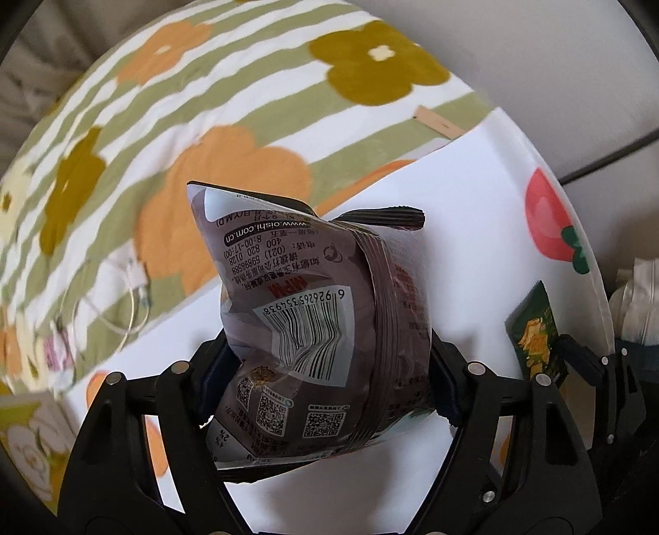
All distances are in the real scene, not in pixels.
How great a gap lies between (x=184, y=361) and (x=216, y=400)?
0.018 m

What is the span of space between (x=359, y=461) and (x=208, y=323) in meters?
0.113

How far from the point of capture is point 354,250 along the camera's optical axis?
8.0 centimetres

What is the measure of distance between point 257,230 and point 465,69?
728mm

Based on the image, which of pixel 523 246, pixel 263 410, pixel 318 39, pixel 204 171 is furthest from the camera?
pixel 318 39

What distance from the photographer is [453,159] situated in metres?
0.143

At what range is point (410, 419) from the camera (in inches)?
3.05

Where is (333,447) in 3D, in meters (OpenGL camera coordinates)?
(0.002, -0.065, -0.067)

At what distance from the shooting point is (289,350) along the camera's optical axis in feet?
0.242

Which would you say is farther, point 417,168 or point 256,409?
point 417,168

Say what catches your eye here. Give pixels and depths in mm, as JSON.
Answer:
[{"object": "brown snack bag", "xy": [314, 312], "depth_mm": 75}]

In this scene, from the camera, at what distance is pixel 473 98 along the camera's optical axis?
352 millimetres

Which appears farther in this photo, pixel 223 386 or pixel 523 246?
pixel 523 246

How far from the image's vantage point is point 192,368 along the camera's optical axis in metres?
0.073

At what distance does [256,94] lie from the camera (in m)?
0.352

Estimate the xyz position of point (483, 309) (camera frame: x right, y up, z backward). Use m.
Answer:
(0.089, -0.032, -0.125)

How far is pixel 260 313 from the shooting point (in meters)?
0.078

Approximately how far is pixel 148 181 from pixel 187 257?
0.463 ft
